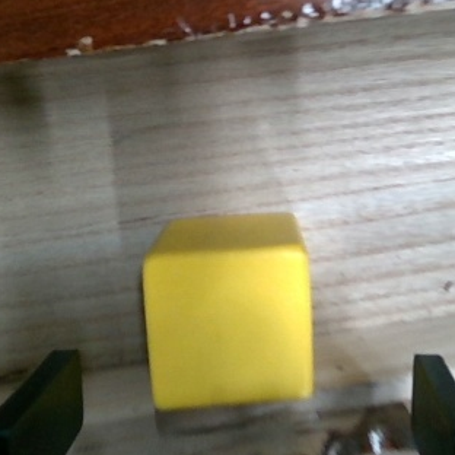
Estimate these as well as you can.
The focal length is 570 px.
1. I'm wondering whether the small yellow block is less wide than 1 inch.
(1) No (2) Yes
(1)
